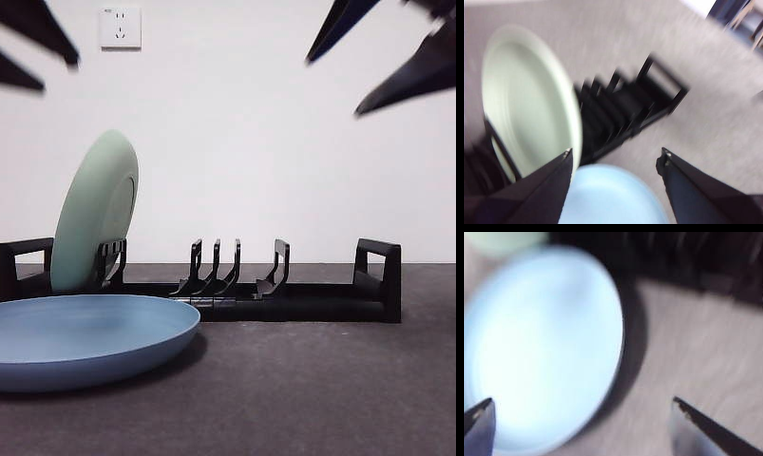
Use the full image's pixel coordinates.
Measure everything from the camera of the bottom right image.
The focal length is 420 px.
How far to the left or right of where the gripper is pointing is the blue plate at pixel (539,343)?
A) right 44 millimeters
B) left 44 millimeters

B

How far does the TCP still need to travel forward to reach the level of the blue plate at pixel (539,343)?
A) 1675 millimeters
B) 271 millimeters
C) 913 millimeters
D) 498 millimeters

B

